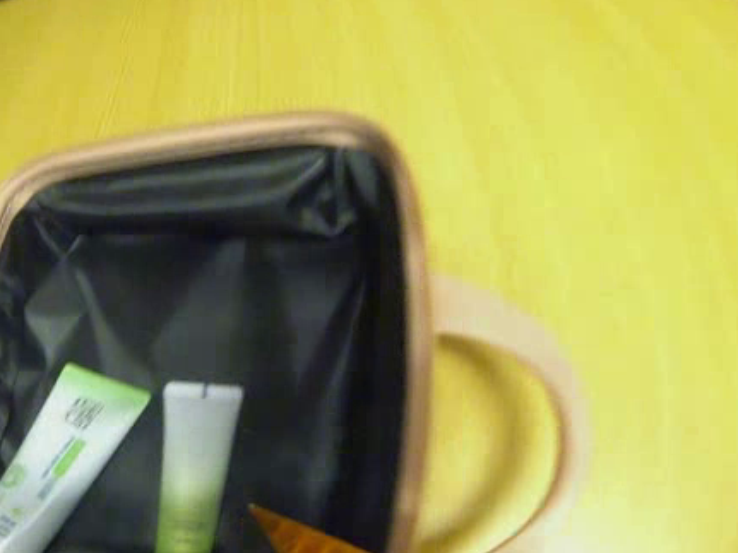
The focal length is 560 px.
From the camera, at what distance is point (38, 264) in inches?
11.05

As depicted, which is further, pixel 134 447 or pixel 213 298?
pixel 213 298

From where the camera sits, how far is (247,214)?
284mm

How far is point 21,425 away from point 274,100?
29.9 centimetres

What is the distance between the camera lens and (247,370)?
26.7 centimetres

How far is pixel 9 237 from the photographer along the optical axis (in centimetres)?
25.5

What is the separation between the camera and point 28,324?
0.895 feet

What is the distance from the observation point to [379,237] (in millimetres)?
266

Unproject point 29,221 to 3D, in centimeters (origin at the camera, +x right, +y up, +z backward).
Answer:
(-19.2, 3.8, -26.8)

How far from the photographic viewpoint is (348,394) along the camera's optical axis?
0.251 metres

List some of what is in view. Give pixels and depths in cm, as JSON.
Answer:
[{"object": "suitcase", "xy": [410, 344], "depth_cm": 20.9}]

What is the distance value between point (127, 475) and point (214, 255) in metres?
0.146

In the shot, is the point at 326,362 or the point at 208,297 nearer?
the point at 326,362

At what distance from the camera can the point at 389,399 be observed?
216mm

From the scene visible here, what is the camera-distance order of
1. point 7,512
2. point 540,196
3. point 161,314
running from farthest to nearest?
point 540,196 > point 161,314 > point 7,512

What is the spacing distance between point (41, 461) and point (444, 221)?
0.266 m

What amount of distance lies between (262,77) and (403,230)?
22.8cm

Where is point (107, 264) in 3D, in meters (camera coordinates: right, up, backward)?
(-0.158, 0.009, -0.304)
